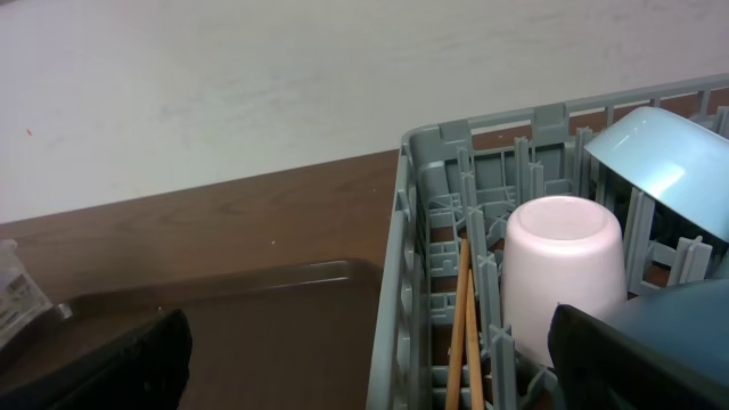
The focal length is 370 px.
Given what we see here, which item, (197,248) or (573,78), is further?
(573,78)

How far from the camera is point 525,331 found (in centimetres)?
21.8

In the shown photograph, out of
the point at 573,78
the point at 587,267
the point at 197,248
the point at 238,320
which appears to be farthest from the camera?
the point at 573,78

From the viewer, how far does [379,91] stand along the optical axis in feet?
1.85

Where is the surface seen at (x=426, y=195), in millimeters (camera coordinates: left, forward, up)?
(-72, 407, 9)

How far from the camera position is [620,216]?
283 millimetres

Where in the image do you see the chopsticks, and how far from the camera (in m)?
(459, 328), 0.260 m

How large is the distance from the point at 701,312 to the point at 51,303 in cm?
57.9

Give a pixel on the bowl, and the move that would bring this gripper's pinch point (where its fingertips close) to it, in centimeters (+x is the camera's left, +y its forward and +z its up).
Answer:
(660,154), offset (-18.7, 13.4, 6.6)

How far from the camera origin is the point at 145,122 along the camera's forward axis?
62.8cm

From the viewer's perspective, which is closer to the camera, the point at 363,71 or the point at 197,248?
the point at 197,248

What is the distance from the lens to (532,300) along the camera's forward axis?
20.6 cm

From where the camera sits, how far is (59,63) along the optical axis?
0.59 meters

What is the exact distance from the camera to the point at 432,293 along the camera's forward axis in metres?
0.32

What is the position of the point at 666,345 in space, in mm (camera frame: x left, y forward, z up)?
(-112, 133, -52)

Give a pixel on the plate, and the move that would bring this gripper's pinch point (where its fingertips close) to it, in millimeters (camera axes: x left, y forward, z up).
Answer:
[684,330], offset (-120, 41, -13)

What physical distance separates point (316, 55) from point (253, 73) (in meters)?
0.10

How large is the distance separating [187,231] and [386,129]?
34.0 cm

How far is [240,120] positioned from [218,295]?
1.053ft

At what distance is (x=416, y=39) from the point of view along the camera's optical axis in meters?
0.52

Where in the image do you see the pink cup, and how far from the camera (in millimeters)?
[565, 273], 190 millimeters
